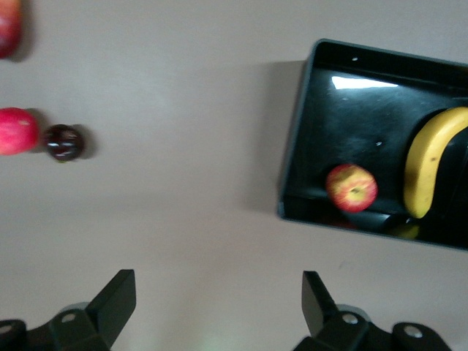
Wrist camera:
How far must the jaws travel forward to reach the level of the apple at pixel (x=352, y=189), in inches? 10.3 in
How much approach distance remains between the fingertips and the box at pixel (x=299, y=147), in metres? 0.320 m
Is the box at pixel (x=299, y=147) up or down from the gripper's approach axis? up
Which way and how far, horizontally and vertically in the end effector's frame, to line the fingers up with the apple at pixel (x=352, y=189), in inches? 7.2 in to the right, 0.9 in up
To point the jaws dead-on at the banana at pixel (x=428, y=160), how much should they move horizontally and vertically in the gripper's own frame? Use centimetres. 30.2 cm to the right, 6.6 cm up
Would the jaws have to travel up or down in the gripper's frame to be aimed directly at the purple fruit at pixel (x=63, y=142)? up
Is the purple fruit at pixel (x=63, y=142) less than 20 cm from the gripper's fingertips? no
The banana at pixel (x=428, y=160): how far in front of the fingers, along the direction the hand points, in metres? 0.271 m
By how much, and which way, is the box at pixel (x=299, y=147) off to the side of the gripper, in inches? 4.5 in to the right
